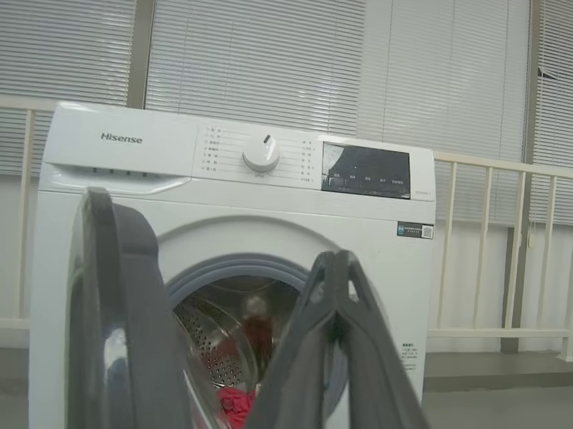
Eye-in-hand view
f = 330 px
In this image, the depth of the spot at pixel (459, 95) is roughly 1725 millimetres.
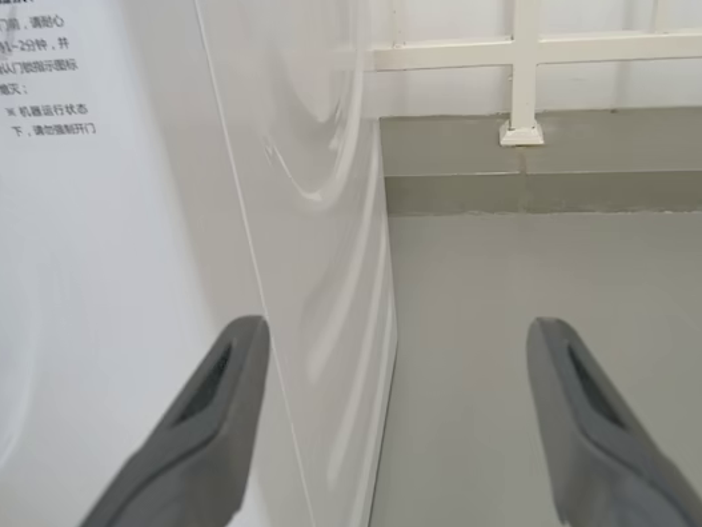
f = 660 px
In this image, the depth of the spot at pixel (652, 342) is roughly 813 millimetres.
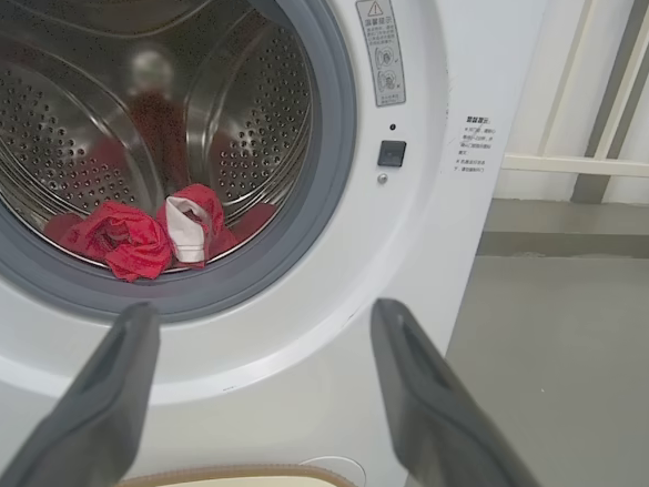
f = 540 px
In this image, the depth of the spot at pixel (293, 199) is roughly 503 millimetres.
